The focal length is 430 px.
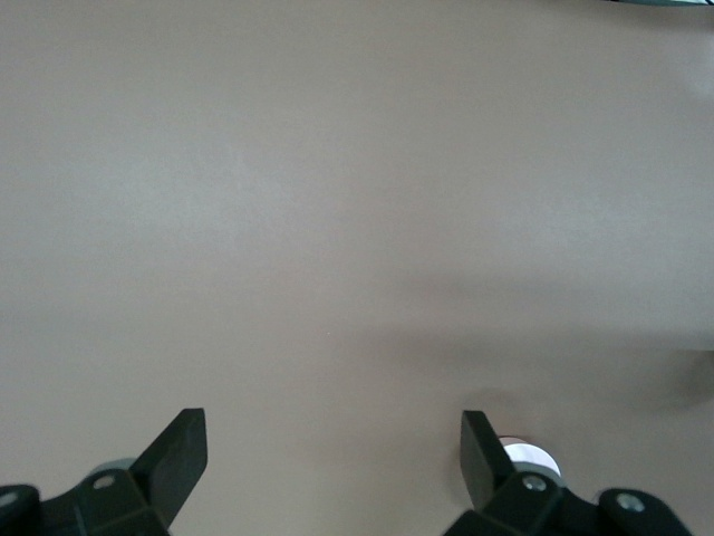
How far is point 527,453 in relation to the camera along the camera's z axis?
0.592m

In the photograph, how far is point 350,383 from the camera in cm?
59.6

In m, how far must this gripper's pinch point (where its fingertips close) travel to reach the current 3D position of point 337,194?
0.443

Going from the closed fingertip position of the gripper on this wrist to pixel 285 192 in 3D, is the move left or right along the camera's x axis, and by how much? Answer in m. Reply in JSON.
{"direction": "left", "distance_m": 0.089}

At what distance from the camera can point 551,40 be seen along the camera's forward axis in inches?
22.40

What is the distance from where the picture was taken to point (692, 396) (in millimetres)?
614

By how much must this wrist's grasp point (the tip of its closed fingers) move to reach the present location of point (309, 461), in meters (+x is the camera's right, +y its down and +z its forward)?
(-0.061, 0.202, 0.438)

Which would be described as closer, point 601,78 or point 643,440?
point 601,78

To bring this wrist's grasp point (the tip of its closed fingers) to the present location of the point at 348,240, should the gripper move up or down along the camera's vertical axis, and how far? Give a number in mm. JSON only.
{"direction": "up", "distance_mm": 105}

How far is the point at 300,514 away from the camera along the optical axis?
0.609 metres

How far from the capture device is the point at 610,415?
61.2cm

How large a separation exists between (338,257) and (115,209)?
0.301 m

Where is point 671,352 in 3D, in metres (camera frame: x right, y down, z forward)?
(0.441, 0.113, 0.608)

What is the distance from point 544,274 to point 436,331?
16.8 centimetres

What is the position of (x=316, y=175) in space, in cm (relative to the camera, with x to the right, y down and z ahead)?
(-5.8, -12.8, 57.2)

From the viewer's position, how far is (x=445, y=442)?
60.7 cm

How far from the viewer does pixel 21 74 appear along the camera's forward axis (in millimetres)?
549

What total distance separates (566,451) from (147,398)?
1.942ft

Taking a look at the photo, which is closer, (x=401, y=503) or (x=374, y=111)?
(x=374, y=111)

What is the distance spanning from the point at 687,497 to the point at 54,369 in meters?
0.914

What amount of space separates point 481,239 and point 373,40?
0.298m

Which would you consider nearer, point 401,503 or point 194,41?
point 194,41

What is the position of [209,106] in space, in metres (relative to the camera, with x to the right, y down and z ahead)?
(-0.197, -0.216, 0.561)

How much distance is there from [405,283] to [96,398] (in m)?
0.450

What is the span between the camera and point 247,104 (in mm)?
562
